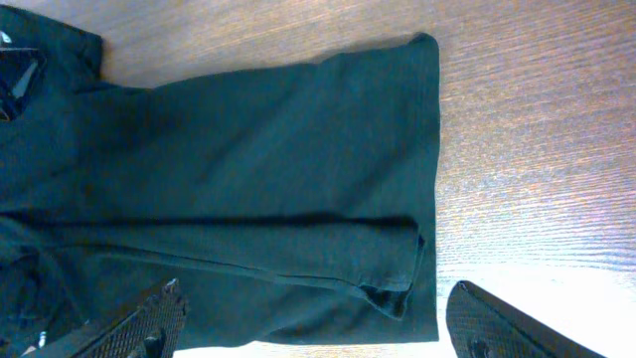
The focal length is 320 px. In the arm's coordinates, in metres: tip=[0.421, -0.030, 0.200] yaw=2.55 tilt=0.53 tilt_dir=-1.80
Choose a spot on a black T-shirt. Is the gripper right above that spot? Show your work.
Black T-shirt: pixel (237, 182)
Spot straight below the gripper: (361, 231)
Gap right in the picture ≈ -0.124 m
Gap up in the picture ≈ 0.044 m
Picture right, in the arm's axes = (cos(yaw), sin(yaw)) = (cos(2.55), sin(2.55)) = (-0.830, 0.558)
Picture up, in the arm's axes = (-sin(yaw), cos(yaw)) = (-0.558, -0.830)
Move = gap right × picture right + gap up × picture up = -0.124 × (-0.830, 0.558) + 0.044 × (-0.558, -0.830) = (0.078, -0.106) m
Target = tip + move = (0.421, -0.030) + (0.078, -0.106) = (0.499, -0.136) m
Distance to move = √(0.078² + (-0.106)²) = 0.132 m
Lined up (within 0.02 m)? 0.132 ≥ 0.02, so no
